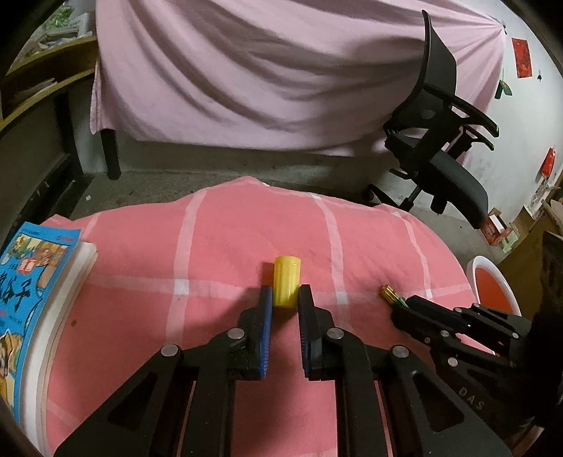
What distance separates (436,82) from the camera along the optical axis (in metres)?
0.40

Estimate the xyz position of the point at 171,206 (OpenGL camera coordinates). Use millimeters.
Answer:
(-84, 23, -146)

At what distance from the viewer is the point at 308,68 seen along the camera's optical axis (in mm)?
584

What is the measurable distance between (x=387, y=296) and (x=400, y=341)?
3.8 cm

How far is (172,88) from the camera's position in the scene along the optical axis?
1.801ft

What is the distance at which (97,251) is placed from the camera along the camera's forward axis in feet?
0.38

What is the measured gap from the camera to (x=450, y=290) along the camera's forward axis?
175 mm

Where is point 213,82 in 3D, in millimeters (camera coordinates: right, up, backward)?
(-235, 527, -570)

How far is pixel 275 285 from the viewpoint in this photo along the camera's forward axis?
4.84 inches

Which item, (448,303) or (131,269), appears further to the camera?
(448,303)

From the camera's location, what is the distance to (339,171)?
1051 millimetres

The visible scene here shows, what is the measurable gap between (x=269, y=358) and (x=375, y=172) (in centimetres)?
117.7

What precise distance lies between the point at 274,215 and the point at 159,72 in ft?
2.48

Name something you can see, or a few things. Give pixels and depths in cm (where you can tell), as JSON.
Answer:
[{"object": "black office chair", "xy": [439, 158]}, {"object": "pink checked tablecloth", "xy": [211, 252], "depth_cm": 13.1}, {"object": "battery", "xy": [388, 293], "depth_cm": 15.0}, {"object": "blue picture book", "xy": [31, 281]}, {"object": "short yellow cylinder", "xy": [286, 281], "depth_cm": 12.1}]

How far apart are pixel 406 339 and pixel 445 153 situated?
3.122ft

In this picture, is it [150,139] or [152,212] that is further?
[150,139]

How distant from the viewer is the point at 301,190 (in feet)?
3.54

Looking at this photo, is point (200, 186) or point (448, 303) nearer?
point (448, 303)
